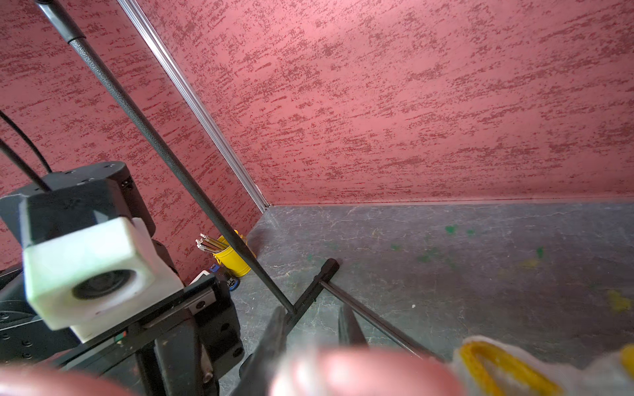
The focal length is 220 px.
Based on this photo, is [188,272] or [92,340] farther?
[188,272]

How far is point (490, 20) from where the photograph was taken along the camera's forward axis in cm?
37.0

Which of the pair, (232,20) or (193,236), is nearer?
(232,20)

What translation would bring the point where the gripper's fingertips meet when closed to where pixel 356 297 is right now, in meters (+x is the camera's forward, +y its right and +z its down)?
(0.418, 0.100, 0.173)

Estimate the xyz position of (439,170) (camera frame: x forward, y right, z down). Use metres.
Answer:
(0.574, 0.327, -0.057)

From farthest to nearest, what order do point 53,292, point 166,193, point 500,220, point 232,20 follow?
1. point 166,193
2. point 232,20
3. point 500,220
4. point 53,292

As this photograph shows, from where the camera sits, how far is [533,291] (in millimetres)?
382

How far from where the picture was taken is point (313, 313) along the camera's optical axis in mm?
531

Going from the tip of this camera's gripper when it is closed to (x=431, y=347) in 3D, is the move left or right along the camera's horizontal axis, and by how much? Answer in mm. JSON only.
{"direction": "right", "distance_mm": 205}

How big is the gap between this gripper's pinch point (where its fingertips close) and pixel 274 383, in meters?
0.030

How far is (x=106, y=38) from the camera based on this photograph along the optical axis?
63.5 centimetres

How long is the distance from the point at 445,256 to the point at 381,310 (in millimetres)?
182

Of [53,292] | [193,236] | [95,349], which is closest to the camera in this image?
[53,292]

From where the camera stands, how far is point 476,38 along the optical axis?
0.391 m

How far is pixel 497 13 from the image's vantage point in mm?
363

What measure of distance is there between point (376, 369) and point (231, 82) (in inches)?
30.94

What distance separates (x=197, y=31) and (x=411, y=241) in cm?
79.8

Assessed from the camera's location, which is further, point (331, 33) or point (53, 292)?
point (331, 33)

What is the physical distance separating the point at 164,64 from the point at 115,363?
34.83 inches

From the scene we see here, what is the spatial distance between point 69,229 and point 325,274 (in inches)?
20.96

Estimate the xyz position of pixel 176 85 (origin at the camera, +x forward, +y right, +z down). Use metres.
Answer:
(0.776, -0.478, -0.354)

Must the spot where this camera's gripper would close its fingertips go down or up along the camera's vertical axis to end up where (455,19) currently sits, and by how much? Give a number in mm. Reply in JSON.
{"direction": "up", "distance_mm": 335}

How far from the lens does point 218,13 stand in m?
0.571

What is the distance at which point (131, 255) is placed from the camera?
0.086 m

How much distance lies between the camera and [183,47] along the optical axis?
69.6 cm

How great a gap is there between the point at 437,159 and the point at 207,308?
580mm

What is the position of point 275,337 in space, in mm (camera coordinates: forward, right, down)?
(76, -13, 46)
